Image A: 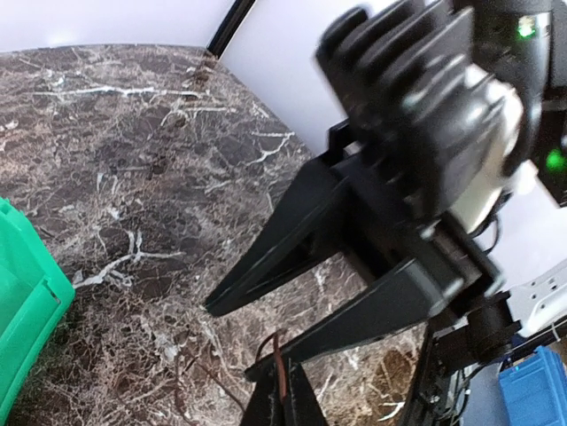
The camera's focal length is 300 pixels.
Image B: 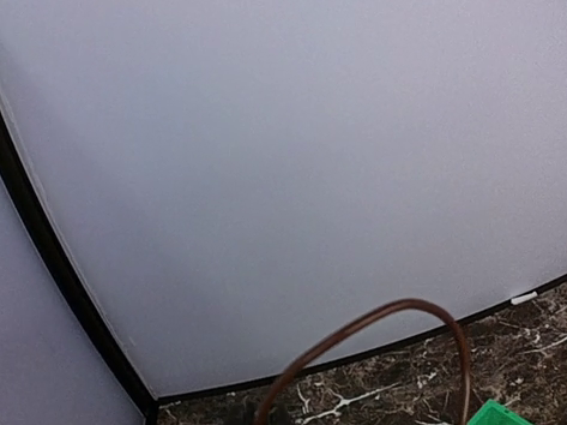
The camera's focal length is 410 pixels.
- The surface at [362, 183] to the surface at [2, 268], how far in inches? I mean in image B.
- 21.4 inches
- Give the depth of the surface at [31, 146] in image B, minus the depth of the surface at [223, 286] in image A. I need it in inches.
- 15.9 inches
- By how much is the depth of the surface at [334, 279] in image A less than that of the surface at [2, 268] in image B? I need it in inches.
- 3.5 inches
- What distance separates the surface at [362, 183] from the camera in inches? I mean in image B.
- 24.6 inches
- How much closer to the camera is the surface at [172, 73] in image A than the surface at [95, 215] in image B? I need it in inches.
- 5.2 inches
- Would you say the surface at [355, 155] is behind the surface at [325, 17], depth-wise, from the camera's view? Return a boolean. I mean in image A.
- False
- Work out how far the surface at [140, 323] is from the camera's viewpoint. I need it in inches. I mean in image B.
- 27.2 inches
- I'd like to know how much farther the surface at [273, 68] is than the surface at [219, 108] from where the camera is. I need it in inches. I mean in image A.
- 5.9 inches
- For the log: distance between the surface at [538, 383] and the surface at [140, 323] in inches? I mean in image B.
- 27.8 inches
